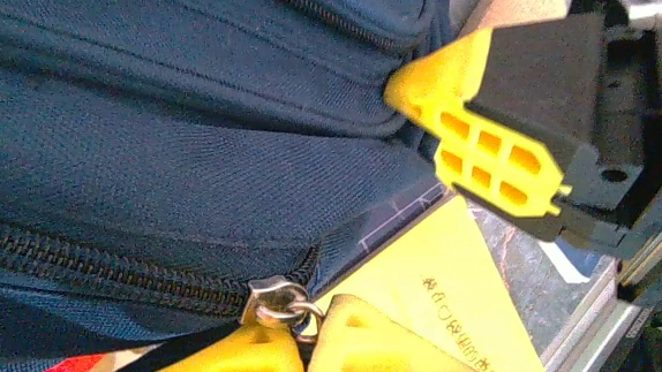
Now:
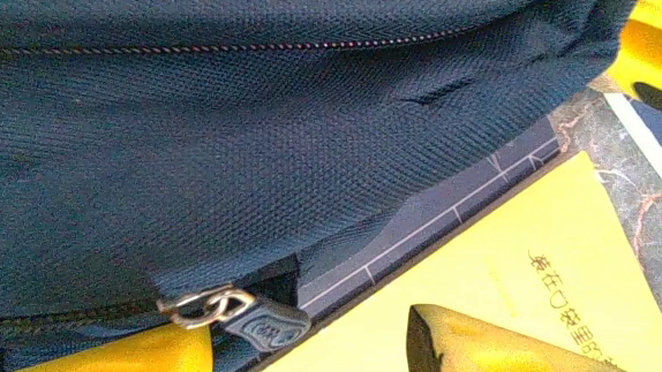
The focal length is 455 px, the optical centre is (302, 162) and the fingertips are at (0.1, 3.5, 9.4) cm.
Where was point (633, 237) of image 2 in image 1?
[500, 262]
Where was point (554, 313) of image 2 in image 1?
[441, 323]
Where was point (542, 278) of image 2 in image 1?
[431, 295]
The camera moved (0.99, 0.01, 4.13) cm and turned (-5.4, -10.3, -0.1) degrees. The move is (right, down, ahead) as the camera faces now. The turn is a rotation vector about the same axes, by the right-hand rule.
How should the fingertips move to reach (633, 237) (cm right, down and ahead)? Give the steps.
Match in image 1: (500, 262)
Lens distortion: small, but the point shifts too little to triangulate reliably
Depth: about 23.9 cm
Right of the camera: about 17.6 cm
Down from the camera: about 4.0 cm
Offset = (right, down, depth) - fingertips = (17.6, 4.0, 23.9) - (0.1, 3.5, 9.4) = (17.5, 0.5, 14.5) cm
Between the fingers? no
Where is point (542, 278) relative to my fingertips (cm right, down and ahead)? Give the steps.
Match in image 1: (431, 295)
Lens distortion: small, but the point shifts too little to triangulate reliably
Depth: about 20.0 cm
Right of the camera: about 10.7 cm
Down from the camera: about 5.1 cm
Offset = (right, down, depth) - fingertips = (10.7, 5.1, 20.0) - (0.1, 3.5, 9.4) = (10.6, 1.6, 10.6) cm
Between the fingers? no
